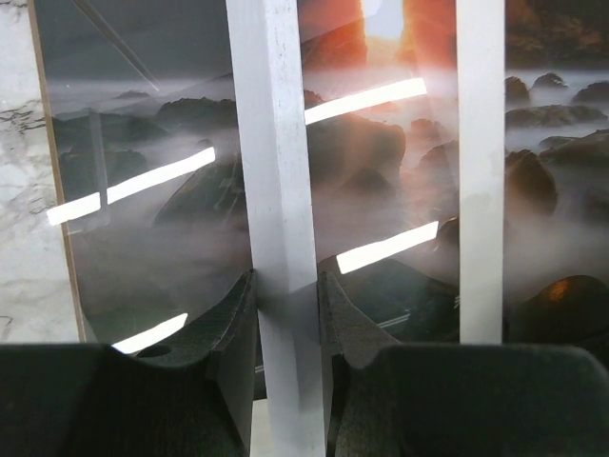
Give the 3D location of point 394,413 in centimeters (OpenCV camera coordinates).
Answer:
(0.8, 1.8, 3.6)

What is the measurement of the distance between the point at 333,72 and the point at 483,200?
100 mm

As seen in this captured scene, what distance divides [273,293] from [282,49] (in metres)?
0.088

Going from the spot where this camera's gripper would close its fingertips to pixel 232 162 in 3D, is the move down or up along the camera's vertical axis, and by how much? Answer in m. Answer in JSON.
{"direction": "up", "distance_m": 0.051}

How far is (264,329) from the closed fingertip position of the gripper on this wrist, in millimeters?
23

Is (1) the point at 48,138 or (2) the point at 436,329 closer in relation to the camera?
(1) the point at 48,138

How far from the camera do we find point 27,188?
162mm

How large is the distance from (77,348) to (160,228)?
0.146m

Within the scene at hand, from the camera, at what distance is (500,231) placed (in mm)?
198

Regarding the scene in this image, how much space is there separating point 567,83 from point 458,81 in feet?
0.205

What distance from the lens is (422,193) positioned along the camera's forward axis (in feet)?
0.614

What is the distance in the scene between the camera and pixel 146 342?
180 millimetres

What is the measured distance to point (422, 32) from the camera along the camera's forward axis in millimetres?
175

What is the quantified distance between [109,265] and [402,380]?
0.171 meters

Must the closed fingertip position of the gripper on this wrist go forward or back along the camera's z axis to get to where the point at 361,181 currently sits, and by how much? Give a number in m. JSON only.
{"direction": "forward", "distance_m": 0.032}

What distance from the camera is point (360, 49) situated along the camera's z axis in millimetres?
171

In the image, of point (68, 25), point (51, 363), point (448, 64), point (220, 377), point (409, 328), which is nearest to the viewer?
point (51, 363)

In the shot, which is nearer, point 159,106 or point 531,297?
point 159,106

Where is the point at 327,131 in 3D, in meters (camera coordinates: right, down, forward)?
(0.009, -0.047, 0.175)

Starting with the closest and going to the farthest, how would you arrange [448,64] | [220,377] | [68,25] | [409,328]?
[220,377] < [68,25] < [448,64] < [409,328]

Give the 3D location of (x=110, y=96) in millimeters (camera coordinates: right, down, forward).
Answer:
(-85, -59, 160)

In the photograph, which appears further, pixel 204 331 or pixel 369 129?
pixel 369 129

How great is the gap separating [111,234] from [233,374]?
115 millimetres

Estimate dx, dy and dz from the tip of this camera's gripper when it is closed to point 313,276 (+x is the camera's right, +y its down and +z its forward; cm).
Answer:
(0.9, -0.3, -0.9)

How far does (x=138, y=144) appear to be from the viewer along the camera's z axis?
165 mm

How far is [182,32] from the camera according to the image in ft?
0.524

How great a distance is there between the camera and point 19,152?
0.160 m
